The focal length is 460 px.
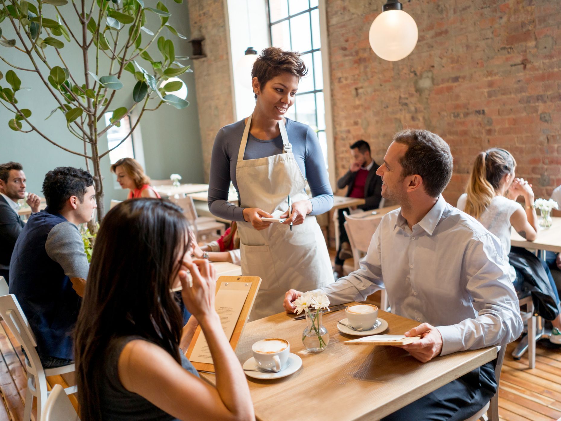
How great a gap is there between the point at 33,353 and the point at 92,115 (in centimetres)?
111

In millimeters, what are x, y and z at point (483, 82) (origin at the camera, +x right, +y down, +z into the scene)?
(1809, -1143, 4078)

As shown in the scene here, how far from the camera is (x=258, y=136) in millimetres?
2084

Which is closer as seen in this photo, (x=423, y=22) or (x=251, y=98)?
(x=423, y=22)

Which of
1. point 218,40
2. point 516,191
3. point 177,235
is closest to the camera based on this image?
point 177,235

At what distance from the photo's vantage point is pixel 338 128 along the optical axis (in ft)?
18.6

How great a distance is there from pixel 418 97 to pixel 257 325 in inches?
147

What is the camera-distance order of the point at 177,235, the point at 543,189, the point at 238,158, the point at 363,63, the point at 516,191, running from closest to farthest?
the point at 177,235
the point at 238,158
the point at 516,191
the point at 543,189
the point at 363,63

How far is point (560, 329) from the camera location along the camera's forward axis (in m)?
2.88

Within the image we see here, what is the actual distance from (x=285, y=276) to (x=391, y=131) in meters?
3.39

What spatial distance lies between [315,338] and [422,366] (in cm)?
31

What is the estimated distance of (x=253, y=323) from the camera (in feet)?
5.31

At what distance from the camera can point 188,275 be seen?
107 cm

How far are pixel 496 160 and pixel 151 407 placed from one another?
2.48 metres

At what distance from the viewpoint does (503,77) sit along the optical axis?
12.9ft

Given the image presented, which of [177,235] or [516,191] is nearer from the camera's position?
[177,235]

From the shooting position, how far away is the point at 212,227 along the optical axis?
19.0 feet

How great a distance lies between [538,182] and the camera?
3.85 metres

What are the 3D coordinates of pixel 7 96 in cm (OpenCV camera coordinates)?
(-127, -53, 219)

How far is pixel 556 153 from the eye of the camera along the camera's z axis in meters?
3.68

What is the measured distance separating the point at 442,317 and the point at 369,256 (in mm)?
370

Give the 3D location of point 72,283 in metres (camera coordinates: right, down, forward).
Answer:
(-0.95, 0.34, 2.14)

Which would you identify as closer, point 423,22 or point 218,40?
point 423,22
